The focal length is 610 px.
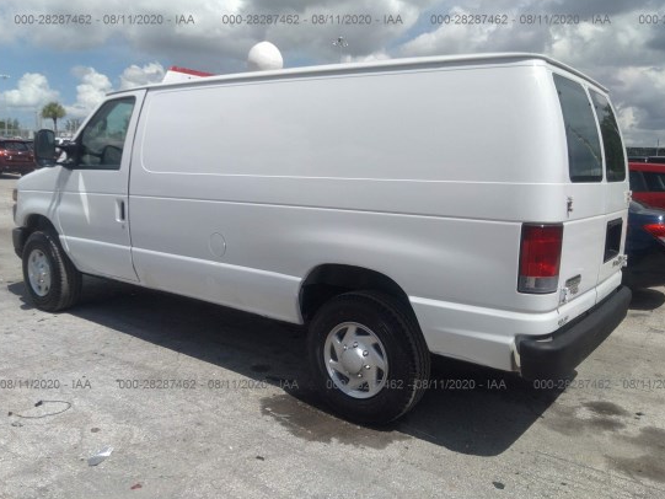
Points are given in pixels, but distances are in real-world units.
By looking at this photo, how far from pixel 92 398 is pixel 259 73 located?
254cm

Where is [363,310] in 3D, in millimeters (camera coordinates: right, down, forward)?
(188, 374, 3791)

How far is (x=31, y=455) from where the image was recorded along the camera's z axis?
3483 mm

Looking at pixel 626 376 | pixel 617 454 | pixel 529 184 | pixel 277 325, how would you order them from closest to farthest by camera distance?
pixel 529 184, pixel 617 454, pixel 626 376, pixel 277 325

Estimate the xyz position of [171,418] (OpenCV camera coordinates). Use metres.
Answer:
(-1.04, 1.09, 3.97)

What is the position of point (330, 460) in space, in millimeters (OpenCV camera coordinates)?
(-15, 1200, 3527)

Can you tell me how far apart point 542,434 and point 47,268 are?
4.80m

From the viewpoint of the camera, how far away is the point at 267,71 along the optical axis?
4243mm

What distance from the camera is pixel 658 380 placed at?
4.94m

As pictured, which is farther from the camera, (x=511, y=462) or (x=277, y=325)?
(x=277, y=325)

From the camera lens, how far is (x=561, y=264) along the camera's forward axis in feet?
10.8

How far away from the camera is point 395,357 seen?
12.1 feet

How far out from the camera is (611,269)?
4293mm

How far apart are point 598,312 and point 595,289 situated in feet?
0.49

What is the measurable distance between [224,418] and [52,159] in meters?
3.20

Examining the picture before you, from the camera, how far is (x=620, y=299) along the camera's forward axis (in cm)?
435

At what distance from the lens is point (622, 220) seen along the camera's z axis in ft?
14.8

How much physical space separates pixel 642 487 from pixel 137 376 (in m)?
3.40

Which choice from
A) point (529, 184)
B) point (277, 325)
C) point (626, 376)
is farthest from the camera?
point (277, 325)

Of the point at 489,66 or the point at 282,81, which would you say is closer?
the point at 489,66

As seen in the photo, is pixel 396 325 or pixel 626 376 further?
pixel 626 376

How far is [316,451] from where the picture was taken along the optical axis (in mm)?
3612

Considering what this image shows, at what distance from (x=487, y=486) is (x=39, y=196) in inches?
196
